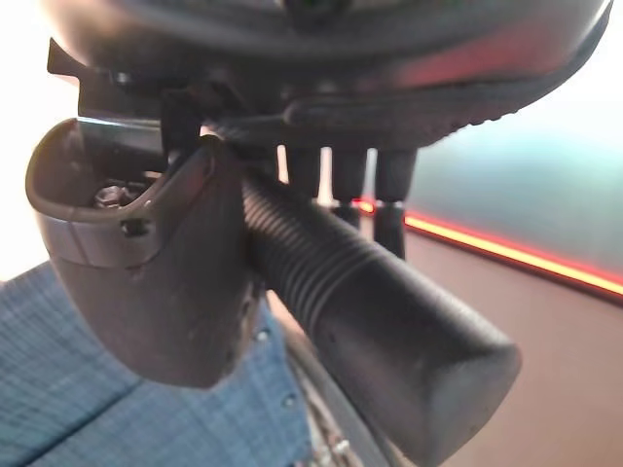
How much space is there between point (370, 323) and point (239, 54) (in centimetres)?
5.8

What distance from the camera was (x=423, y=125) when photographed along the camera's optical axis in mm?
69

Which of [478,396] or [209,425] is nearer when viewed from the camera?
[478,396]

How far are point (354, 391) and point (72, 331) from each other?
186mm

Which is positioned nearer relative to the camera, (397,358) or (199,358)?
(397,358)

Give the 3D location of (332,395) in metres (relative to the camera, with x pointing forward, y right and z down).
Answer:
(0.237, 0.017, 0.123)

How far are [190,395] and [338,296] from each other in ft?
0.553

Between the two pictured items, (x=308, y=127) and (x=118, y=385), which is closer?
(x=308, y=127)

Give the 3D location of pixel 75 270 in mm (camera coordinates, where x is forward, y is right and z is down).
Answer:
(63, -51, 6)

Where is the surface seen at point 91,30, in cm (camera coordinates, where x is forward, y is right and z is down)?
(4.9, -3.7, -3.6)

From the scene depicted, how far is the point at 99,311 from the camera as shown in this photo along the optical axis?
6.9cm

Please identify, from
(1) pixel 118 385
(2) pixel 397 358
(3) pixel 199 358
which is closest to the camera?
(2) pixel 397 358

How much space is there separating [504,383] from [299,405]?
8.19 inches

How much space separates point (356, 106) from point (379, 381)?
0.057 m

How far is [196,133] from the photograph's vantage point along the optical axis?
0.068m

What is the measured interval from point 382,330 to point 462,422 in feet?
0.082

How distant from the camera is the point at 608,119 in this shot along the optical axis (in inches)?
26.20

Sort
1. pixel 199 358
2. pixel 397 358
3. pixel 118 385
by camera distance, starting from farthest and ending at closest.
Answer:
pixel 118 385, pixel 199 358, pixel 397 358

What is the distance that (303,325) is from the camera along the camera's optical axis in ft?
0.245

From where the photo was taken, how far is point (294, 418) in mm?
241

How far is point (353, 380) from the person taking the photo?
6.6 cm

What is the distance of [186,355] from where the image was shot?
78mm

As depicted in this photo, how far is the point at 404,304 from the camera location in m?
0.064
